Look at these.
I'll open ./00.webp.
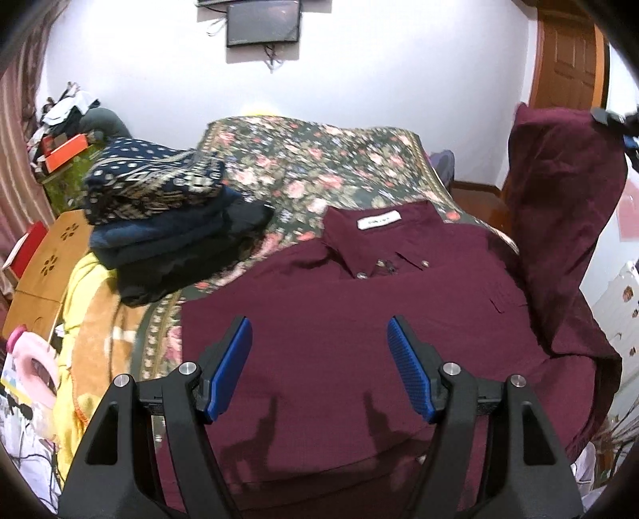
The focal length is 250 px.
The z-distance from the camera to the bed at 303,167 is forty-seven centimetres.
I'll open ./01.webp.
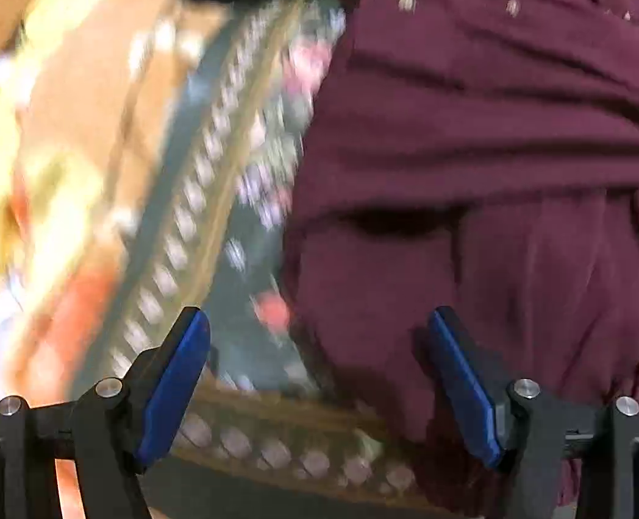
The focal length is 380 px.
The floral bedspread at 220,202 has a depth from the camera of twenty centimetres.
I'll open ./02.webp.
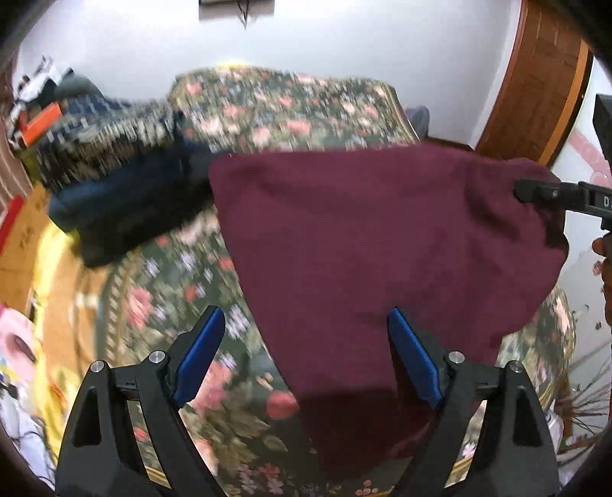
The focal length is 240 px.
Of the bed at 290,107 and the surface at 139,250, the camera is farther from the bed at 290,107.
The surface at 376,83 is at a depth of sixty-four centimetres.
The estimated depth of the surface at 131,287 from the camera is twenty-four centimetres.
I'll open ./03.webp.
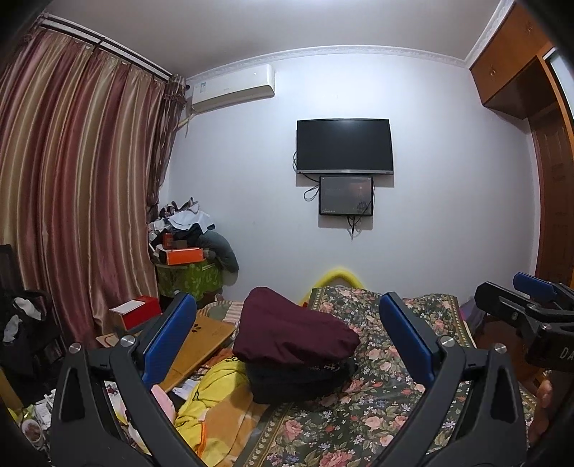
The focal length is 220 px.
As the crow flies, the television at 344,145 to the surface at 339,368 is one hundred thirty-eight centimetres.
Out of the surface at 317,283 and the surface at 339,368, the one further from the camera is the surface at 317,283.
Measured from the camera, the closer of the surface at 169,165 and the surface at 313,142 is the surface at 313,142.
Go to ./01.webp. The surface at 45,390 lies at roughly fifteen centimetres from the camera.
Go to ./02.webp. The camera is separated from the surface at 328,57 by one hundred one centimetres.
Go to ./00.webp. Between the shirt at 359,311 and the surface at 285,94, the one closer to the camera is the shirt at 359,311.
